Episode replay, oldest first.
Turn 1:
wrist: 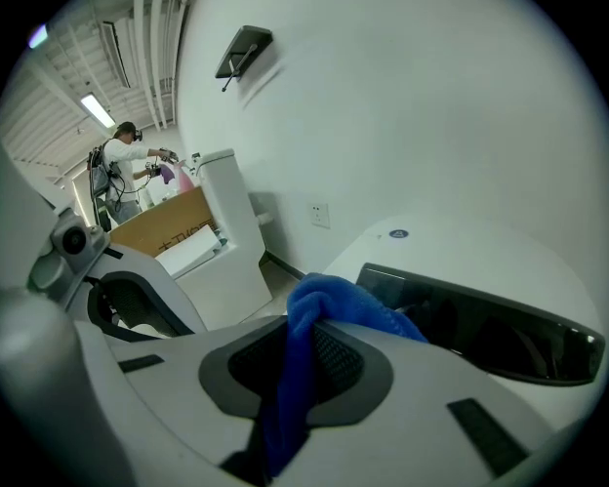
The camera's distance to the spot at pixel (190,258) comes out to 47 centimetres.
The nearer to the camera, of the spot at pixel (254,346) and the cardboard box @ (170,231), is the spot at pixel (254,346).
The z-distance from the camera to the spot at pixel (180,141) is 262 centimetres.
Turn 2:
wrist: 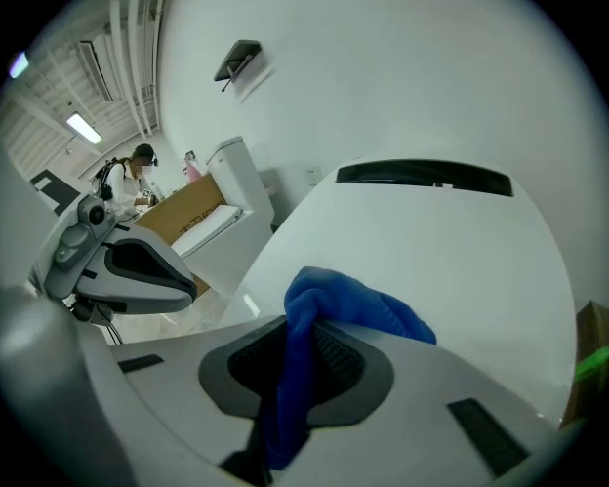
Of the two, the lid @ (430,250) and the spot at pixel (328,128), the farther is the spot at pixel (328,128).
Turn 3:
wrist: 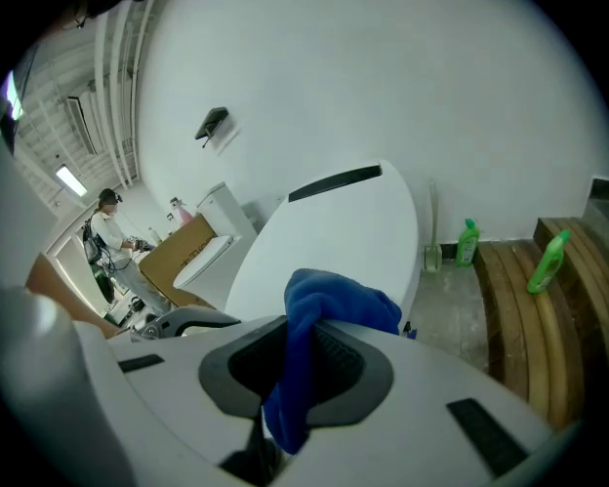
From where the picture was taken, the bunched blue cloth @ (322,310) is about 10 centimetres away.
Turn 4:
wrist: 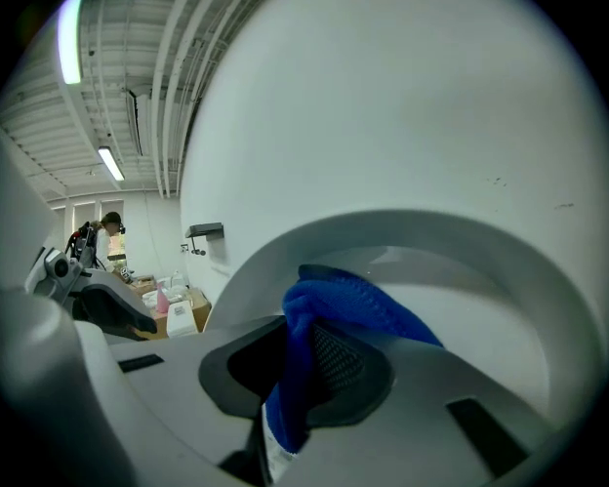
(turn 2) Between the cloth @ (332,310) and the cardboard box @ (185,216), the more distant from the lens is the cardboard box.
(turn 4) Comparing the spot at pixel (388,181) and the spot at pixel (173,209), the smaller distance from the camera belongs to the spot at pixel (388,181).
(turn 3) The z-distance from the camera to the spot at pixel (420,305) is 50 centimetres.
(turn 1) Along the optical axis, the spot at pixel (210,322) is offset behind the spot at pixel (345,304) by 47 centimetres.
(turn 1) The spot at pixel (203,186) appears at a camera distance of 53 centimetres.
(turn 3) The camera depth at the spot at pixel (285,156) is 66 centimetres.
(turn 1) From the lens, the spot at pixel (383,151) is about 25 centimetres away.
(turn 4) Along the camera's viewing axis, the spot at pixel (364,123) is 11 centimetres out.
